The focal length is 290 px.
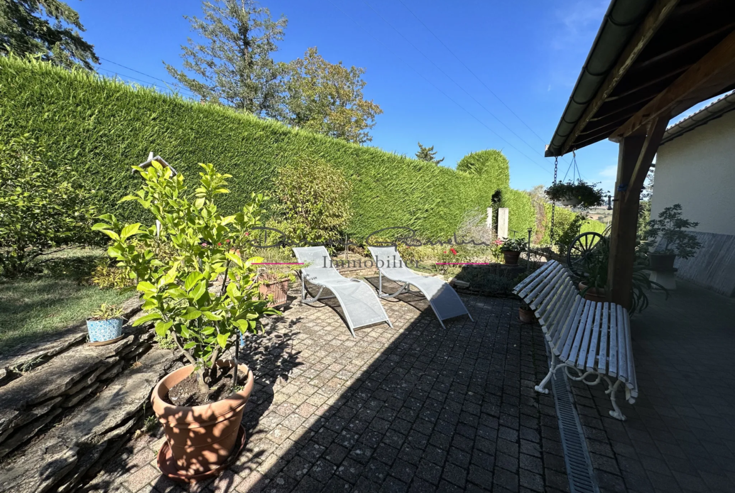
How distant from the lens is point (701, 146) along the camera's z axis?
217 inches

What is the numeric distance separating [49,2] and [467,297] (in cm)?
1804

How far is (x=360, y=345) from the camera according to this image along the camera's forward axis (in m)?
3.27

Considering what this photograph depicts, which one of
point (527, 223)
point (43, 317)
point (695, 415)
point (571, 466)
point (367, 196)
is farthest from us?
point (527, 223)

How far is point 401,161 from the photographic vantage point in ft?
31.8

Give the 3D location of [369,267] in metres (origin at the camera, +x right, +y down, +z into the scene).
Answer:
(0.04, 0.54, 7.56)

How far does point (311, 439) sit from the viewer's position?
193 cm

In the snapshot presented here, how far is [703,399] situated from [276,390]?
11.2 feet

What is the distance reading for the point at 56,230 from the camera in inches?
136

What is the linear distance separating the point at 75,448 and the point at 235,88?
18422 mm

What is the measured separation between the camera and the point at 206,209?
1660 mm

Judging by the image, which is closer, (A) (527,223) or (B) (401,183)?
(B) (401,183)

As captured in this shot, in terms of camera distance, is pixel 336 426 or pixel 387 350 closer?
pixel 336 426

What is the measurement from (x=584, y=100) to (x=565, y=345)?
1.94 metres

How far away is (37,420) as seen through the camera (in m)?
1.62

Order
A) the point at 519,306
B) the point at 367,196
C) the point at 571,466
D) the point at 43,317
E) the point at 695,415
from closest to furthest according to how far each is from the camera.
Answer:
the point at 571,466 → the point at 695,415 → the point at 43,317 → the point at 519,306 → the point at 367,196

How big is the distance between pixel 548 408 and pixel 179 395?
261cm

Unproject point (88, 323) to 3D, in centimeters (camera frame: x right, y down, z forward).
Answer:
(-208, 58, 219)

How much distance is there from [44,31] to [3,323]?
15.9m

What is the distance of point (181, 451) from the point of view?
161 centimetres

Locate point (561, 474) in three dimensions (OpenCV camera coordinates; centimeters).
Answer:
(111, 131, 168)

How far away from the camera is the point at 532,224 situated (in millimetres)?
16906

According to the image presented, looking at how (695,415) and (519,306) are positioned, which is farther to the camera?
(519,306)
